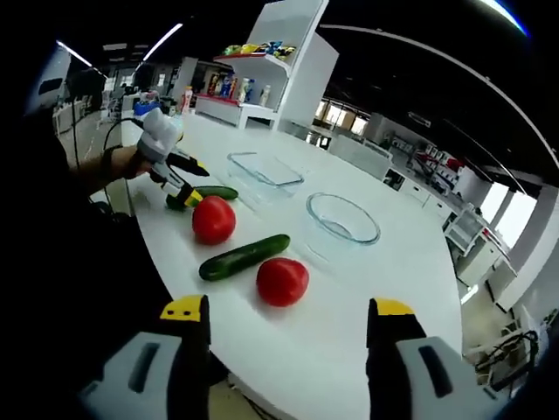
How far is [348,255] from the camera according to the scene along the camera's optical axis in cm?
36.4

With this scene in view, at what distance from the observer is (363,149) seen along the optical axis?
1159 millimetres

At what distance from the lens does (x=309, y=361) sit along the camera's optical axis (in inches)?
6.52

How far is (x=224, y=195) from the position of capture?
1.215ft

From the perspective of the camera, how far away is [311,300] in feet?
0.81

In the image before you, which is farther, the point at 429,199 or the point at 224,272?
the point at 429,199

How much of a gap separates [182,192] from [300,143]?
39.99 inches

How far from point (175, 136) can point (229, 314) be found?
0.897 feet

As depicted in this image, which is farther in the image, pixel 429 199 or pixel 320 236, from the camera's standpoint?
pixel 429 199

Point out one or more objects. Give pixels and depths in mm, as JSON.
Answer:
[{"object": "dish", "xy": [265, 170], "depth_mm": 525}, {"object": "tomato", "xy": [213, 220], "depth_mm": 249}]

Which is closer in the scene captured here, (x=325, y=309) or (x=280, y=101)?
(x=325, y=309)

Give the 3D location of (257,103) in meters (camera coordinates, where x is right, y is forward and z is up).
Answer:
(-0.272, 1.256, 0.839)

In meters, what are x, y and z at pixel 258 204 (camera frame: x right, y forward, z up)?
(-0.075, 0.418, 0.014)

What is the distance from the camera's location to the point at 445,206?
1.74 m

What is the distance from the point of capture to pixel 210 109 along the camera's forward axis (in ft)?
3.85

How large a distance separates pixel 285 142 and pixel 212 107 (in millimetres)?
681

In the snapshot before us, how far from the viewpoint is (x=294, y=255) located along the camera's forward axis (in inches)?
12.50

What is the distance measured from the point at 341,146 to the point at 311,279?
3.879 feet
